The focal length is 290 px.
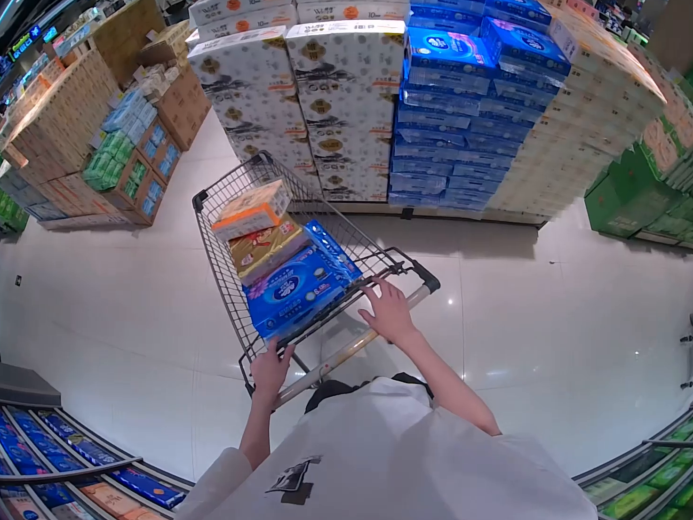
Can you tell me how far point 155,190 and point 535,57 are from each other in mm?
2414

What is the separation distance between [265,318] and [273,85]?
0.765m

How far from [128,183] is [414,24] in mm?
1929

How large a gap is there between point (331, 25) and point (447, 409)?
39.79 inches

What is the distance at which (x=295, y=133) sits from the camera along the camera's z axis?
1111 millimetres

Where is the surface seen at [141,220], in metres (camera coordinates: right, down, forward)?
(-1.556, -0.300, 1.778)

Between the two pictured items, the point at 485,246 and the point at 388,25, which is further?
the point at 485,246

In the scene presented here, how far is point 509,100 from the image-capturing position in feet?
2.525

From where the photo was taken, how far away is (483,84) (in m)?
0.724

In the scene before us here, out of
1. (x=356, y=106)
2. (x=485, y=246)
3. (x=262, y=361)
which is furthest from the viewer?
(x=485, y=246)

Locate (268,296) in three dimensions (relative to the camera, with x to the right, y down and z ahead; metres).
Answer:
(-0.231, 0.106, 0.824)

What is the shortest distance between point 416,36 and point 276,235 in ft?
2.648

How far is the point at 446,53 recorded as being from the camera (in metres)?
0.681

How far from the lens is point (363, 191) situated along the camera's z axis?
59.73 inches

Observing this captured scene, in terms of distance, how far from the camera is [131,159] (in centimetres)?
153.2

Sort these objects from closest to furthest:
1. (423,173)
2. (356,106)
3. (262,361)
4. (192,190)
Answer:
(262,361) → (356,106) → (423,173) → (192,190)

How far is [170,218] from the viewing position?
6.229ft

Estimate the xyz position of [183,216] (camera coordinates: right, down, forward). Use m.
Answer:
(-1.242, -0.332, 1.937)

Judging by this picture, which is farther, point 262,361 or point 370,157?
point 370,157

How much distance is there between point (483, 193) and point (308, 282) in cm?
104.3

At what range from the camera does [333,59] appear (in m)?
0.739

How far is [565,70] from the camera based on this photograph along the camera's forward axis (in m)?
0.575

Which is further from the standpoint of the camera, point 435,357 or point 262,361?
point 262,361
